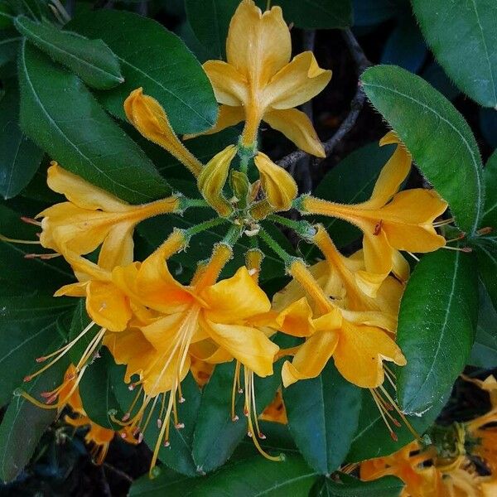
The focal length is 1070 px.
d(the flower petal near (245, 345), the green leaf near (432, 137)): 8 cm
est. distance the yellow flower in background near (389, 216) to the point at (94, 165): 9 cm
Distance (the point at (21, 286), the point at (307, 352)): 14 cm
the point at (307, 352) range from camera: 32 cm
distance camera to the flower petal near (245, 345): 30 cm
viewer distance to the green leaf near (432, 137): 30 cm
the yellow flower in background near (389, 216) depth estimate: 32 cm
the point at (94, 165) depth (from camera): 33 cm
